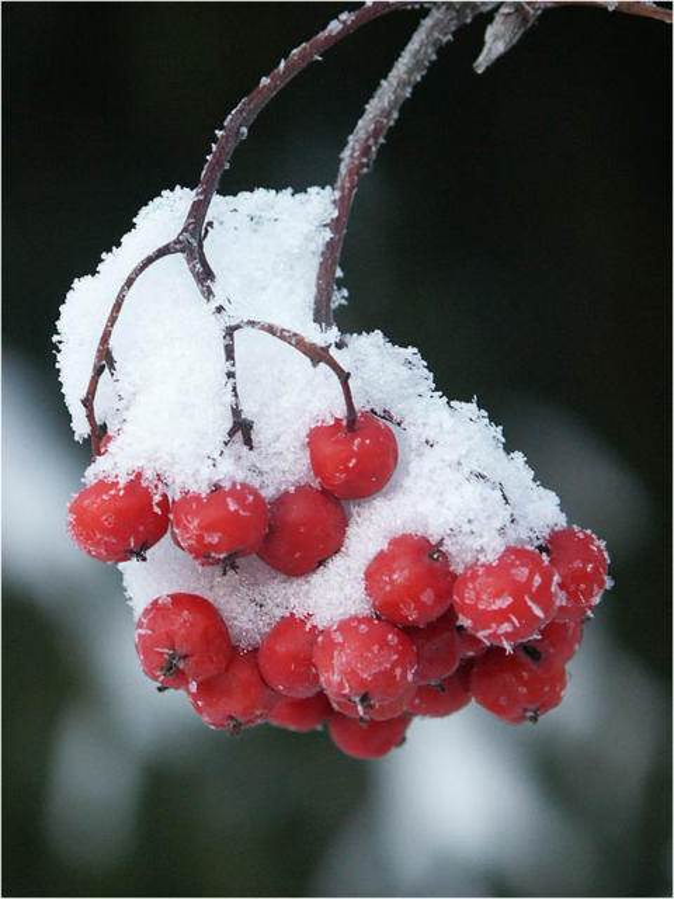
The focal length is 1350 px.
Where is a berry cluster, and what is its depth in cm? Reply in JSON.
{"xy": [362, 652], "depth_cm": 11.5}
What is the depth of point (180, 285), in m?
0.13
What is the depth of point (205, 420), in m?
0.12
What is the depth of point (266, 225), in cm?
13.8
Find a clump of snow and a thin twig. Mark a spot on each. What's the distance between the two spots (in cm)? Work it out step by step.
Clump of snow: at (278, 403), depth ≈ 12.2 cm
Thin twig: at (107, 333), depth ≈ 11.8 cm
Offset in the image plane ≈ 1.6 cm
Depth offset = 12.2 − 11.8 = 0.4 cm
Distance = √(offset in the image plane² + depth offset²) = √(1.6² + 0.4²) = 1.6 cm
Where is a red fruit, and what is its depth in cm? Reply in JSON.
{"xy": [507, 596], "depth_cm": 11.4}
